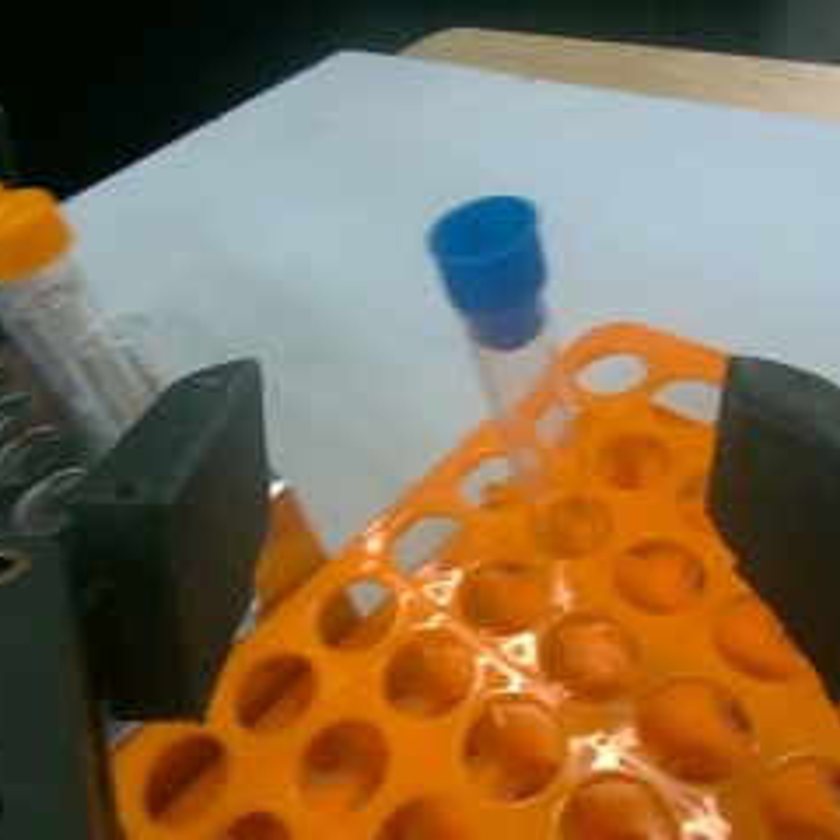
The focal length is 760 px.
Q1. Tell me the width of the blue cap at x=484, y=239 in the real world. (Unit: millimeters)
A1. Maybe 14 millimeters.

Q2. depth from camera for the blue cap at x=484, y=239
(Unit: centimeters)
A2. 11 centimeters or so.

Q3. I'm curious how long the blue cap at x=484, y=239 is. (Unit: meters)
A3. I make the blue cap at x=484, y=239 about 0.02 meters.

